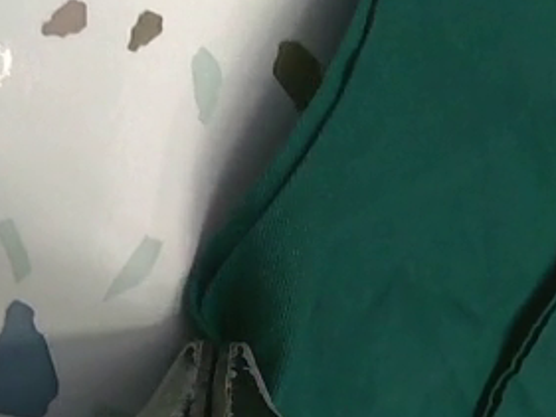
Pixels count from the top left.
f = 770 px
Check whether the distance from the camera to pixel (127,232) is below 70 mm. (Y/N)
N
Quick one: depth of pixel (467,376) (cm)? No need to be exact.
27 cm
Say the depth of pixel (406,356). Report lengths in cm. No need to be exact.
23 cm
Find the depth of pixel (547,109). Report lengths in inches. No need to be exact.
11 in
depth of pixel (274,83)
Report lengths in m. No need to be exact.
0.16 m
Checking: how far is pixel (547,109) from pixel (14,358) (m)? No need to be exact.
0.21 m
